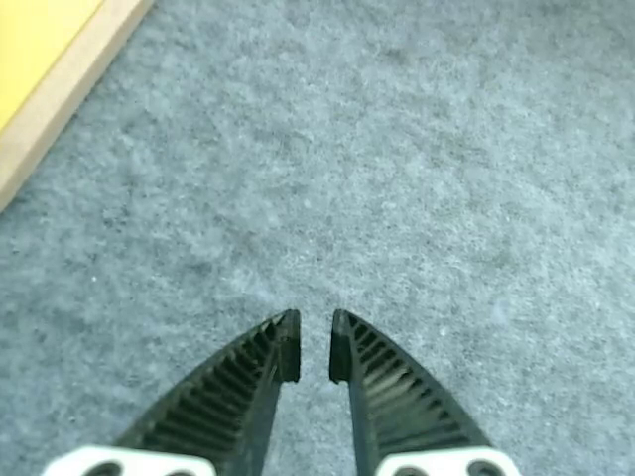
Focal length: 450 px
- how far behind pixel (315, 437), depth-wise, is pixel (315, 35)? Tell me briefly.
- 1.6 in behind.
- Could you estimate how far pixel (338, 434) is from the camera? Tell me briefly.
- Looks like 5.7 in.
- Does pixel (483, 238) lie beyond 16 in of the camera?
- No.
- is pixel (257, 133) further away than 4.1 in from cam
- Yes.
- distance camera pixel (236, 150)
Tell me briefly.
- Depth: 6.3 in.
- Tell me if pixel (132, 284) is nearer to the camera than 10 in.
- Yes.
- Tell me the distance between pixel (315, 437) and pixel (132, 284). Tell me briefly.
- Just about 3.0 in.
